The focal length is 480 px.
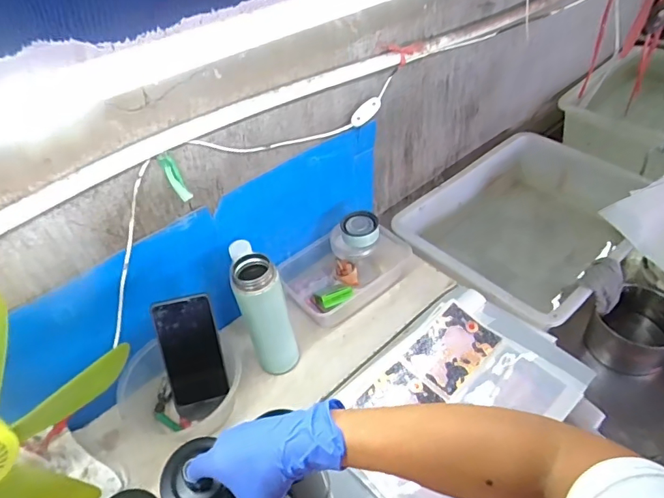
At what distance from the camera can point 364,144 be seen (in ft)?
2.678

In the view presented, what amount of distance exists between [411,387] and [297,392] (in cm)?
17.0

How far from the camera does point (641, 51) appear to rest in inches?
53.14

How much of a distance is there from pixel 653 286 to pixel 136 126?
0.944 metres

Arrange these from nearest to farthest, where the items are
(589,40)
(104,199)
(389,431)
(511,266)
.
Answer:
(389,431), (104,199), (511,266), (589,40)

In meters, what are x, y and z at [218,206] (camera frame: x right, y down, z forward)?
(-0.160, -0.060, 0.672)

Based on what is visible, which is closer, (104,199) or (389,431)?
(389,431)

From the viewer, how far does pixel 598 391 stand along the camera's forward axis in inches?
35.15

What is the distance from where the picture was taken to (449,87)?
970 mm

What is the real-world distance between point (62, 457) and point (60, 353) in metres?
0.136

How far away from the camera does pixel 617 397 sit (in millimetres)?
865

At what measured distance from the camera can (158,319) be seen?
0.615 metres

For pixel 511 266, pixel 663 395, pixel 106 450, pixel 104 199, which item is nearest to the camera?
pixel 104 199

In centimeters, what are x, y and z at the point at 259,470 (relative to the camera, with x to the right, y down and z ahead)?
(-5.7, 17.6, 37.9)

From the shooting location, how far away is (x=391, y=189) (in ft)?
3.283

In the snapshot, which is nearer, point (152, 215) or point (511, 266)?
point (152, 215)

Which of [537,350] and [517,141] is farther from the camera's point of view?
[517,141]

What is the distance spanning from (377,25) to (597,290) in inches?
23.21

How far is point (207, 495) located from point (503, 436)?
30.2 cm

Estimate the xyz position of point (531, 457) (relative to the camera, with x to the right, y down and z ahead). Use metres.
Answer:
(0.128, 0.133, 0.305)

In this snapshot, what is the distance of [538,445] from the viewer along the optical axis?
309 millimetres

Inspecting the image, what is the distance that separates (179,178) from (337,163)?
0.294 meters

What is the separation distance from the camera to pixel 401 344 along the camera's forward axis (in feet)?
2.491
